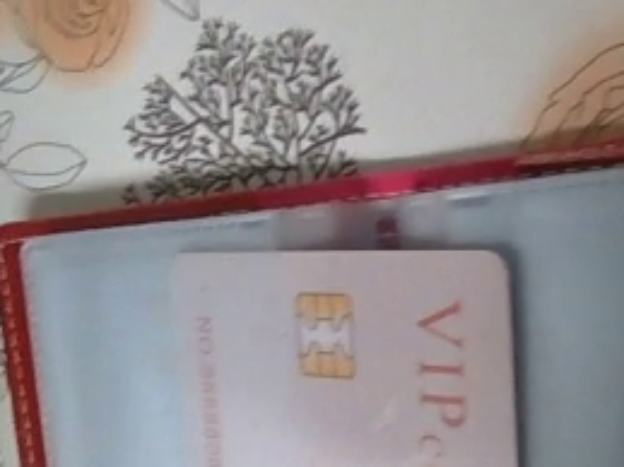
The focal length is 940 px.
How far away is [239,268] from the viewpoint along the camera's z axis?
0.146 meters

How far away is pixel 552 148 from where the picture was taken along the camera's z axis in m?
0.115

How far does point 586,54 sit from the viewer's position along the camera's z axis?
0.368 ft

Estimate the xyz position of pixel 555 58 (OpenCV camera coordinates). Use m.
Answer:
(0.030, -0.022, 0.115)

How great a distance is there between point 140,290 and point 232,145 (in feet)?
0.100

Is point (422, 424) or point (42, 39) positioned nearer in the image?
point (422, 424)

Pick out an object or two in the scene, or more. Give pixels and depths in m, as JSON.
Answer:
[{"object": "pale credit card", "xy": [357, 408], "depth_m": 0.134}]

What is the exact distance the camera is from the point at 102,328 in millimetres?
167

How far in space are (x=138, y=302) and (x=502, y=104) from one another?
0.072 m

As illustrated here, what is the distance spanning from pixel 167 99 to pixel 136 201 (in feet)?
0.059

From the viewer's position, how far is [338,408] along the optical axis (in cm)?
13.6

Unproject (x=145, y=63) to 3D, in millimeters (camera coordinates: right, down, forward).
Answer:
(-26, -27, 157)

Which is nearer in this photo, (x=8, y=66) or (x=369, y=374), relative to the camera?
(x=369, y=374)

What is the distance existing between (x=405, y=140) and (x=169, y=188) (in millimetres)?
45

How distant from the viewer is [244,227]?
0.145 metres

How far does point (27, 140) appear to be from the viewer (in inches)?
6.92

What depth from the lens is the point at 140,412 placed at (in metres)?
0.162

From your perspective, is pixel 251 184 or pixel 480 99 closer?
pixel 480 99
